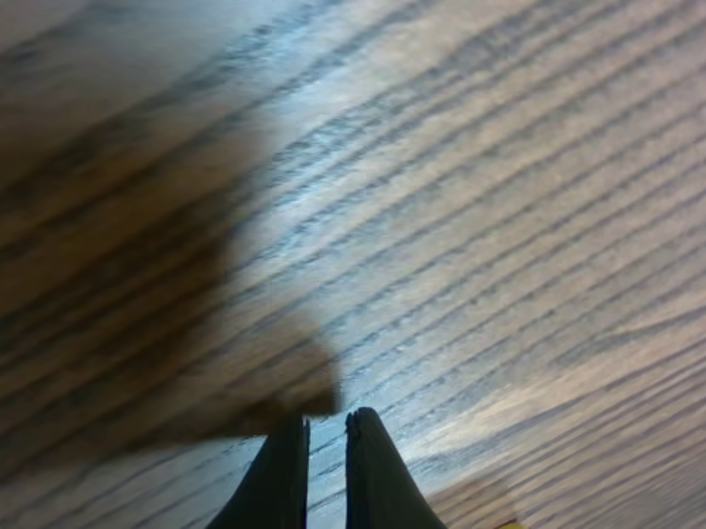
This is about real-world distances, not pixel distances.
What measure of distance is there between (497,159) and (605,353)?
6.3 cm

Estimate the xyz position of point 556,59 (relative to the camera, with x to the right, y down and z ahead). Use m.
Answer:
(0.041, -0.042, 0.099)

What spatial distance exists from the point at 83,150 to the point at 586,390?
0.128 metres

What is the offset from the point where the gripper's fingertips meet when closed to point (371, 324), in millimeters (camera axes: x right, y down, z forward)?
(11, -22, 6)

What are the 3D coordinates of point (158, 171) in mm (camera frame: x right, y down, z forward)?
(-33, -16, 79)

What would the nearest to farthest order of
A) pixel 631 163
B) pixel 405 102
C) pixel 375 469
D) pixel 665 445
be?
pixel 375 469 → pixel 405 102 → pixel 631 163 → pixel 665 445

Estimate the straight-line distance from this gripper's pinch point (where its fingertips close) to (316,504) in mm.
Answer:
25

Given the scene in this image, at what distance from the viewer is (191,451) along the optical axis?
9.4cm

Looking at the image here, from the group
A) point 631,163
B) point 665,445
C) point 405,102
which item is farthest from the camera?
point 665,445

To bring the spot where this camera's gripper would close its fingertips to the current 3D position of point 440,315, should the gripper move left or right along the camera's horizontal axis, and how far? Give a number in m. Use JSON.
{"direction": "right", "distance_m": 0.026}

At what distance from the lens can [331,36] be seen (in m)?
0.083

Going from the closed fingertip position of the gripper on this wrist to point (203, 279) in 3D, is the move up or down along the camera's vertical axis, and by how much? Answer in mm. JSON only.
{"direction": "up", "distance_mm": 31}

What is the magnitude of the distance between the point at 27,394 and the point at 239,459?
0.139ft

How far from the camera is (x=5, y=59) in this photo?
0.220 feet

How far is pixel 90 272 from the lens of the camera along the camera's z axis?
7.9 cm

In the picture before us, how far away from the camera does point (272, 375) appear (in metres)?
0.096

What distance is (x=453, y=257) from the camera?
104 millimetres

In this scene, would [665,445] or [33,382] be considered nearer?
[33,382]

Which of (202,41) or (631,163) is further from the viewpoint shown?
(631,163)

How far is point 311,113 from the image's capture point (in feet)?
0.279

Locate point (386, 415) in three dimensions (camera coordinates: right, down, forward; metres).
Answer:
(0.007, 0.034, 0.109)

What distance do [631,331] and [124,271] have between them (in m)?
0.123

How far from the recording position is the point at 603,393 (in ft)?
0.431

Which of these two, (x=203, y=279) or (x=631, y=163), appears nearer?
(x=203, y=279)

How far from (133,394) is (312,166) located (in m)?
0.054

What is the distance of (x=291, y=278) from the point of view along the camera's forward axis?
92 millimetres
